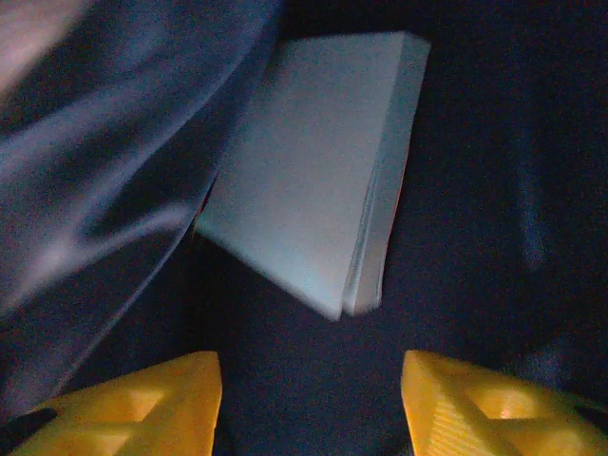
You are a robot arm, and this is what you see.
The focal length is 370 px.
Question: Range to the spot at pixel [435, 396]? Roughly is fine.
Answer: 7 cm

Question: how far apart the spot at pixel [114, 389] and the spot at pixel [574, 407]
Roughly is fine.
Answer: 8 cm

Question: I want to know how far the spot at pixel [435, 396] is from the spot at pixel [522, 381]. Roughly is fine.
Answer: 2 cm

